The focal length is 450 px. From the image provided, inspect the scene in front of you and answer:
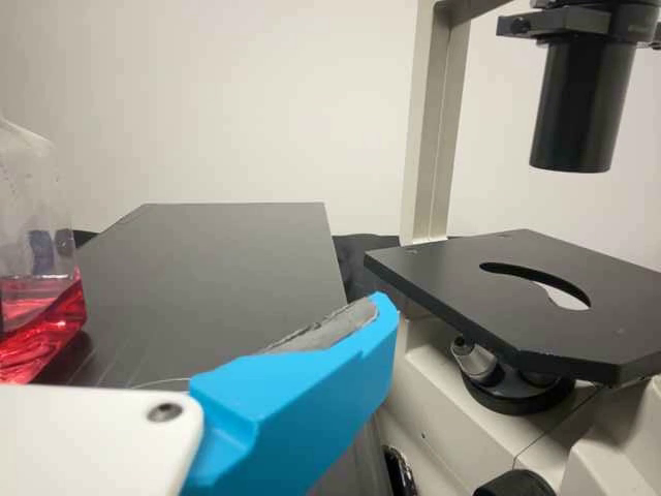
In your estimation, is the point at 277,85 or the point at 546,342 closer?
the point at 546,342

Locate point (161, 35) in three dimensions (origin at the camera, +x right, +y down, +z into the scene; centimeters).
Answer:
(-29.3, -36.6, 78.9)

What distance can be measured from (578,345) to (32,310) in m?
0.27

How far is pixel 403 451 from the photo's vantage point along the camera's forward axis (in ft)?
1.22

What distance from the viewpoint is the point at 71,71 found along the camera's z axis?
81.7 centimetres

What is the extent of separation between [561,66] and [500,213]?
68.0 cm

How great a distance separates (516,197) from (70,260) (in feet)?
2.67

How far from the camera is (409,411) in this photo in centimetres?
36.4

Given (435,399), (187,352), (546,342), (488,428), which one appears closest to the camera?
(546,342)

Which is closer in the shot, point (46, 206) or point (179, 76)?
point (46, 206)

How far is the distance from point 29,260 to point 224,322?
110mm

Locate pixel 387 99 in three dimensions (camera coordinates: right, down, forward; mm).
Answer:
(99, -257, 789)

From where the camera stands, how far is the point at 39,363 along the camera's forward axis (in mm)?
231

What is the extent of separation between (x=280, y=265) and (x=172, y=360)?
148 mm

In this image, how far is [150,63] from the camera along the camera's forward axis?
2.647 ft

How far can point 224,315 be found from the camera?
0.30 meters

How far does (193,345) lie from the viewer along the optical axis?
0.26 m

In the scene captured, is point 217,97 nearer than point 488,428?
No

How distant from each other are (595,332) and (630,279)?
9.4 cm

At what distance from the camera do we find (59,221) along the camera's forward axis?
0.25 metres

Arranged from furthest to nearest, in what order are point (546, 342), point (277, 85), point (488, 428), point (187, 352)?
point (277, 85) → point (488, 428) → point (187, 352) → point (546, 342)

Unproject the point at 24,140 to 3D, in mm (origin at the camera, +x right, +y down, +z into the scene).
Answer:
(-153, -53, 227)

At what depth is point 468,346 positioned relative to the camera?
0.28 meters
